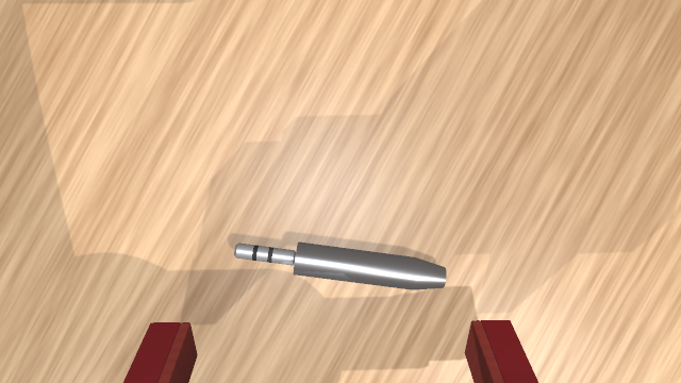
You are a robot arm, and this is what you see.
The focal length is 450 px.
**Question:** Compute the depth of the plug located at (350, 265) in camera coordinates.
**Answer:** 10.1 cm

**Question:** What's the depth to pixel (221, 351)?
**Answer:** 10.8 cm

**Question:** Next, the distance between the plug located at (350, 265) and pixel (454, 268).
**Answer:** 2.7 cm

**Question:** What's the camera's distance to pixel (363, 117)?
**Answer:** 10.8 cm

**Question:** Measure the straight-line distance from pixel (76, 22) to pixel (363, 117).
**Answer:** 7.1 cm

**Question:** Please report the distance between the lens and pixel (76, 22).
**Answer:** 10.5 cm

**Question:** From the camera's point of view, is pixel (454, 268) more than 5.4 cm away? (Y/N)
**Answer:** Y

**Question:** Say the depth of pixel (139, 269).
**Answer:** 10.6 cm

